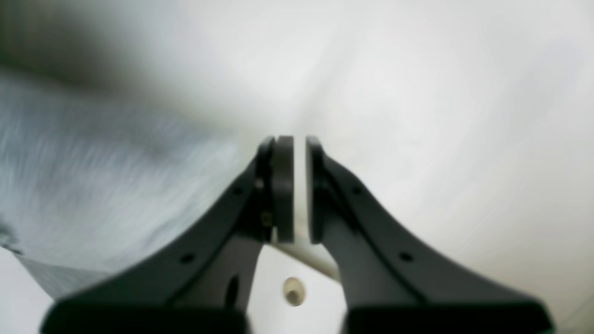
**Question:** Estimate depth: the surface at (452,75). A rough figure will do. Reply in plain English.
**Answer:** Seen from the camera, the surface at (452,75) lies at a depth of 46 cm.

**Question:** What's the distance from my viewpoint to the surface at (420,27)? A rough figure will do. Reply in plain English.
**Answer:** The z-distance from the camera to the surface at (420,27) is 42 cm.

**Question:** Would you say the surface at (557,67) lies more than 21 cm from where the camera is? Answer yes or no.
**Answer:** yes

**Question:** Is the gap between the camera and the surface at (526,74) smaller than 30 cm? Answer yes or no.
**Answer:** no

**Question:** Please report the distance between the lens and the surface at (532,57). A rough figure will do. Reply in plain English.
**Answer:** From the viewpoint of this photo, the surface at (532,57) is 44 cm away.

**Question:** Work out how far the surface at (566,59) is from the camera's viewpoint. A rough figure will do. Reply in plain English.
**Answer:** Measured from the camera, the surface at (566,59) is 44 cm away.

